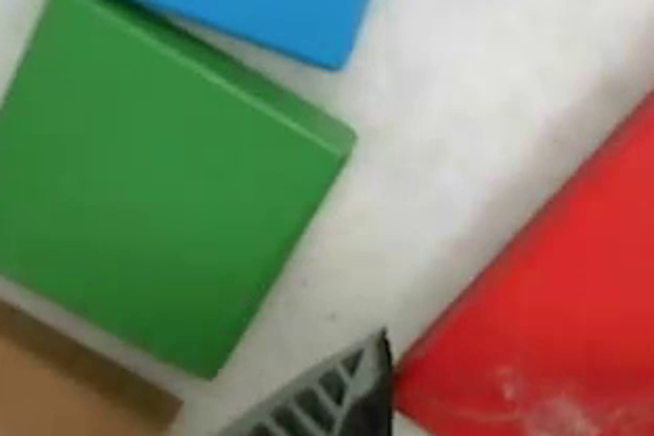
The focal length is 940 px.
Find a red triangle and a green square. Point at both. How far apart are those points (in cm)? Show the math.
Red triangle: at (581, 374), depth ≈ 11.5 cm
Green square: at (147, 181), depth ≈ 10.2 cm
Gap across the image ≈ 5.4 cm
Depth gap = 11.5 − 10.2 = 1.3 cm
Straight-line distance = √(gap across the image² + depth gap²) = √(5.4² + 1.3²) = 5.6 cm
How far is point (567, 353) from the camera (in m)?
0.114
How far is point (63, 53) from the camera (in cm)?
9.7
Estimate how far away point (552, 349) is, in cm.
11.4
